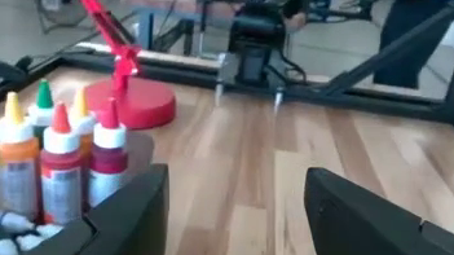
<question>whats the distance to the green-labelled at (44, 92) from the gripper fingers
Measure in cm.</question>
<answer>32.8</answer>
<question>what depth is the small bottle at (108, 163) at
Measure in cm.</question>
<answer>37.1</answer>
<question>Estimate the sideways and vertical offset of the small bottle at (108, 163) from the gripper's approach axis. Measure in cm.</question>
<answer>9.9 left, then 11.2 down</answer>
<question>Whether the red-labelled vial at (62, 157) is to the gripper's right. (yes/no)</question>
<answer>No</answer>
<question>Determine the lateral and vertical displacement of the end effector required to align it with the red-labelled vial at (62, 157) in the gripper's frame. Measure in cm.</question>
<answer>13.3 left, then 9.8 down</answer>
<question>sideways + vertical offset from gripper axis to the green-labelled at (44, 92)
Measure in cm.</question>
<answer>16.4 left, then 5.8 down</answer>
